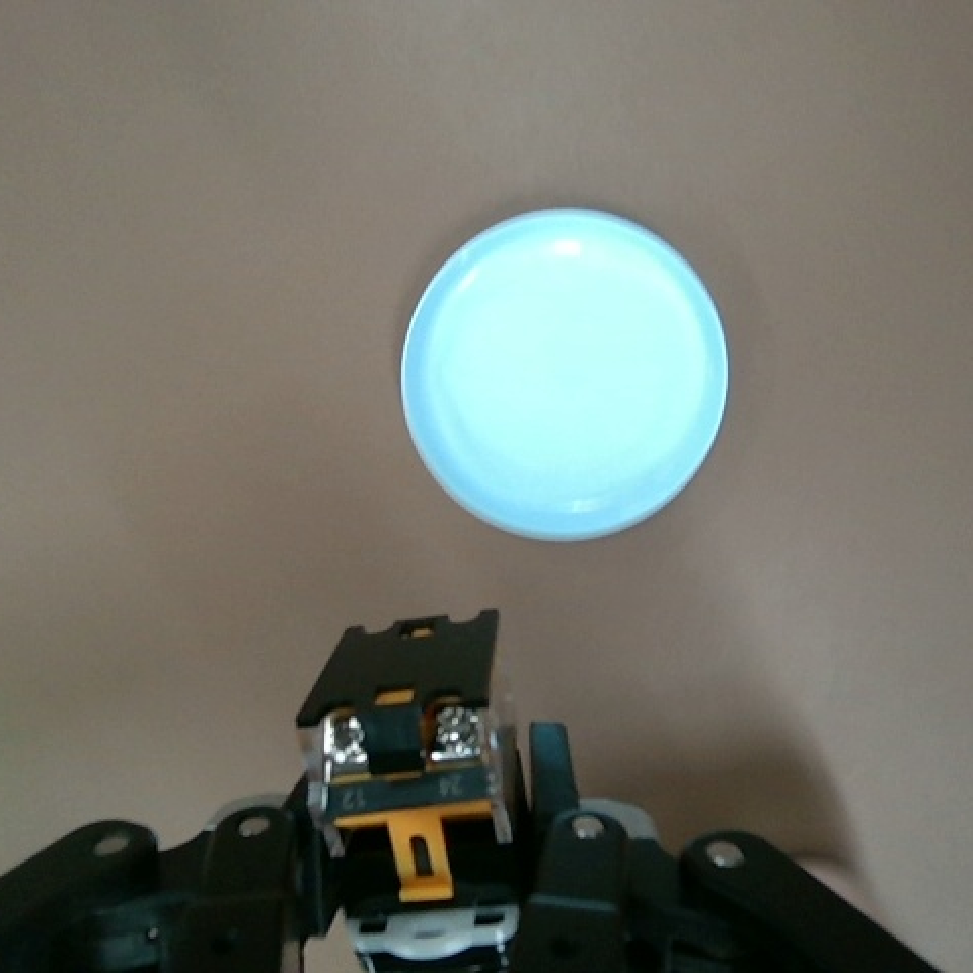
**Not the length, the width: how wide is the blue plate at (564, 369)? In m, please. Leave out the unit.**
0.186

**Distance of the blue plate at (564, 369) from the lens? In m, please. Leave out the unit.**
0.465

